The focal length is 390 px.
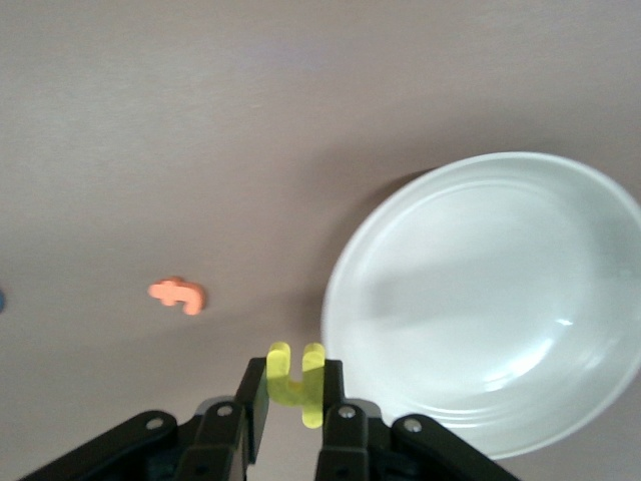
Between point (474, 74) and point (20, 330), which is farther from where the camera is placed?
point (20, 330)

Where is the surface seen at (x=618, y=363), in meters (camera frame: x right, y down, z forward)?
(0.187, 0.077, 0.243)

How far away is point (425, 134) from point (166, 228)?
160 millimetres

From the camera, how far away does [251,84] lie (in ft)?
0.687

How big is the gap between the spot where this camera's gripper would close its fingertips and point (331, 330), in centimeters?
6.0

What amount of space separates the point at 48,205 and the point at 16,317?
7.9cm

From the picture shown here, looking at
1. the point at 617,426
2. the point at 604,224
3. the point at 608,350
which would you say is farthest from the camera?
the point at 617,426

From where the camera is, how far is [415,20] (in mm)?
203

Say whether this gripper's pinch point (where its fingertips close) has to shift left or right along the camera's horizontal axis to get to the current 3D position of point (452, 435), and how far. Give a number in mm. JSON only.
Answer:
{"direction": "right", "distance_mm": 46}

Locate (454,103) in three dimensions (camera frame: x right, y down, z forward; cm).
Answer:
(7.3, -7.7, 21.5)

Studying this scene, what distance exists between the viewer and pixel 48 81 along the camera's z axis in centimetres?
20.6

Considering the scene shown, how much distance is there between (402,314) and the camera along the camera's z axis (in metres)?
0.245

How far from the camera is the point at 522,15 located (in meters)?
0.203

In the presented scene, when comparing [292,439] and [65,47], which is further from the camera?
[292,439]

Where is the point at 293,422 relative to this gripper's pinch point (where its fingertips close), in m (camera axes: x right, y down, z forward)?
(-0.010, 0.067, 0.107)

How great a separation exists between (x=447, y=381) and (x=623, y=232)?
0.139 m

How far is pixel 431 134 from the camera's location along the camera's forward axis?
21.9 centimetres

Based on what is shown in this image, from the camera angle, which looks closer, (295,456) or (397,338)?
(397,338)

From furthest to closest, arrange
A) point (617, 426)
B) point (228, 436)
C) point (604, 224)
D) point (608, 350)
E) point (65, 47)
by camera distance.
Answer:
point (617, 426)
point (608, 350)
point (604, 224)
point (65, 47)
point (228, 436)

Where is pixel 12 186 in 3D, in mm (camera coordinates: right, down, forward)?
(-179, -32, 221)

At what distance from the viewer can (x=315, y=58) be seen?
0.207 meters

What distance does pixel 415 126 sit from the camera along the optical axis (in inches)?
8.56

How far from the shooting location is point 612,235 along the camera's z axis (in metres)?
0.225

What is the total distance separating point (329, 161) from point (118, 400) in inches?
8.44

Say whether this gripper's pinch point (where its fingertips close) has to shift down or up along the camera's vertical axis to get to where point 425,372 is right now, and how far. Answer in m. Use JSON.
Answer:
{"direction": "down", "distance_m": 0.027}

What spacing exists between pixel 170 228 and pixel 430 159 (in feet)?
0.517

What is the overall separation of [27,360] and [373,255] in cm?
23.6
